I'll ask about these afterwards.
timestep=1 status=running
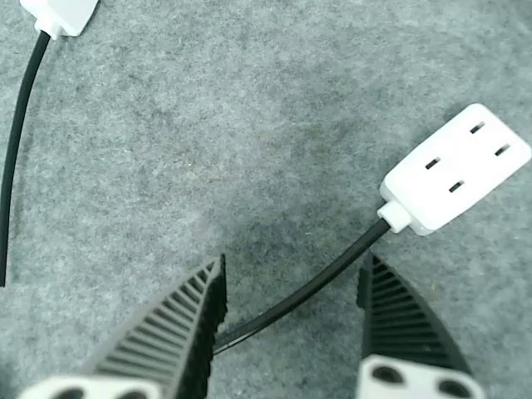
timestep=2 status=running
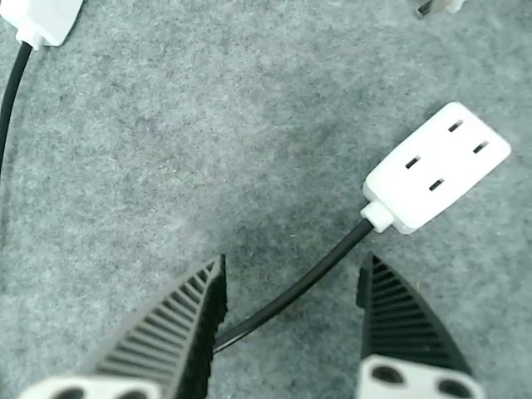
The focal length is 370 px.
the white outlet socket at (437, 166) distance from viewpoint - 144 millimetres.
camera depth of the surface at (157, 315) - 97 millimetres.
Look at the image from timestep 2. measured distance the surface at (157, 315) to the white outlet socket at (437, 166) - 113 millimetres.
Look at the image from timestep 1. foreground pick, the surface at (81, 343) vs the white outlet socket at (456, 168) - The white outlet socket at (456, 168).
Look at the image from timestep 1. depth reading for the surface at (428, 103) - 174 millimetres.
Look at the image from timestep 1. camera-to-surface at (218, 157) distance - 182 millimetres.
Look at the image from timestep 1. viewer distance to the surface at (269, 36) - 197 millimetres.
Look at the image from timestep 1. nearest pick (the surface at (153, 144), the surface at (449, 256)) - The surface at (449, 256).
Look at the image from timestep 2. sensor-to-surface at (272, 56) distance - 193 millimetres.
